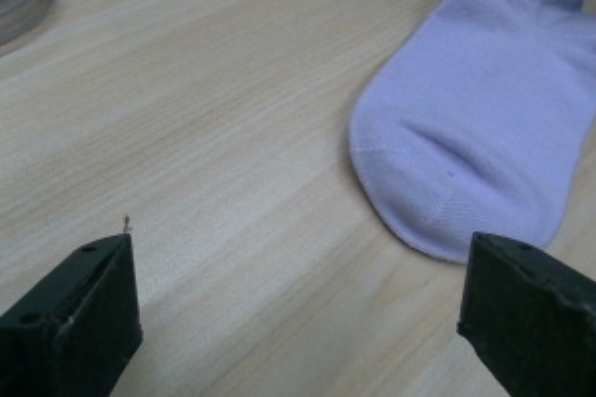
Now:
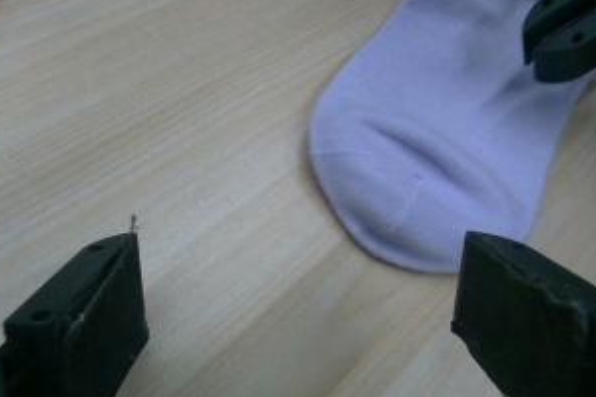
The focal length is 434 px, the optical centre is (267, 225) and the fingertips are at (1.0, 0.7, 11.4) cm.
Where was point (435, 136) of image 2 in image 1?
[467, 137]
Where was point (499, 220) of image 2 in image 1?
[529, 215]
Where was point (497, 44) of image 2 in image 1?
[523, 52]
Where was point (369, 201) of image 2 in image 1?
[407, 195]
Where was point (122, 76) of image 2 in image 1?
[175, 79]
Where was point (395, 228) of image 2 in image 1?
[432, 220]
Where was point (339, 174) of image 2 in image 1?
[378, 170]
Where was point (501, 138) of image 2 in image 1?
[529, 140]
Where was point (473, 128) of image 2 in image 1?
[502, 130]
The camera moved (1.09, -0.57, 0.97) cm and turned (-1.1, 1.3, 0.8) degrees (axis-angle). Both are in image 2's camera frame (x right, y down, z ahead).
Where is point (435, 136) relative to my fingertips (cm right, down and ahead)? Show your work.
Match in image 1: (467, 137)
Lens distortion: small
Corrected for the turn = (467, 137) rotated by (1.1, -1.3, -0.8) degrees = (455, 127)
Parallax in x = 455 - 435 = 20 px
Pixels from centre = 455 - 267 = 188 px
Depth = (focal length * move right - pixels from centre * move ahead) / parallax = (434 * 1.09 - 188 * 0.97) / 20 = (473.06 - 182.36) / 20 = 290.7 / 20 = 14.5 cm
Right of the camera = (x - centre x) * depth / focal length = (435 - 267) * 14.5 / 434 = 5.6 cm
Down from the camera = (y - centre y) * depth / focal length = (136 - 225) * 14.5 / 434 = -3.0 cm
Offset = (right, down, depth) - fingertips = (5.6, -3.0, 14.5) - (1.0, 0.7, 11.4) = (4.6, -3.7, 3.1) cm
If I closed now, would that point be between the fingertips? no
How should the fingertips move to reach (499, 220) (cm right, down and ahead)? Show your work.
Match in image 1: (529, 215)
Lens distortion: small
Corrected for the turn = (529, 215) rotated by (1.1, -1.3, -0.8) degrees = (516, 203)
Parallax in x = 516 - 499 = 17 px
Pixels from centre = 516 - 267 = 249 px
Depth = (focal length * move right - pixels from centre * move ahead) / parallax = (434 * 1.09 - 249 * 0.97) / 17 = (473.06 - 241.53) / 17 = 231.53 / 17 = 13.6 cm
Right of the camera = (x - centre x) * depth / focal length = (499 - 267) * 13.6 / 434 = 7.3 cm
Down from the camera = (y - centre y) * depth / focal length = (220 - 225) * 13.6 / 434 = -0.2 cm
Offset = (right, down, depth) - fingertips = (7.3, -0.2, 13.6) - (1.0, 0.7, 11.4) = (6.3, -0.9, 2.2) cm
If I closed now, would that point be between the fingertips? no
